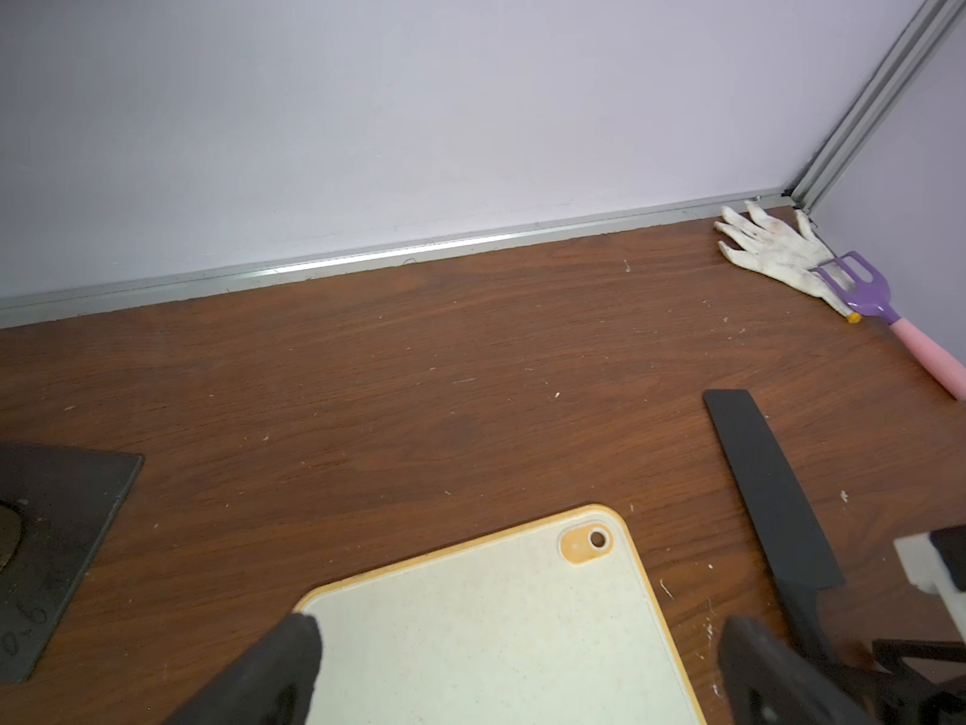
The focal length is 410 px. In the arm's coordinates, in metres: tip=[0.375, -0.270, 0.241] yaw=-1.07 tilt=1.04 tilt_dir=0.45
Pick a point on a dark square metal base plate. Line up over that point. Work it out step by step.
Dark square metal base plate: pixel (68, 487)
Where the gripper would land: (486, 646)
Offset right in the picture: about -0.321 m
Offset up in the picture: about 0.095 m
Picture right, in the arm's axes = (cos(yaw), sin(yaw)) = (cos(-1.07), sin(-1.07)) = (0.480, -0.877)
Picture up, in the arm's axes = (-sin(yaw), cos(yaw)) = (0.877, 0.480)
Move = offset right * picture right + offset up * picture up = -0.321 * (0.480, -0.877) + 0.095 * (0.877, 0.480) = (-0.071, 0.327) m
Goal = tip + move = (0.375, -0.270) + (-0.071, 0.327) = (0.304, 0.057) m
Length of the move = sqrt((-0.071)^2 + 0.327^2) = 0.335 m
Lined up already (within 0.02 m)? 0.335 >= 0.02, so no
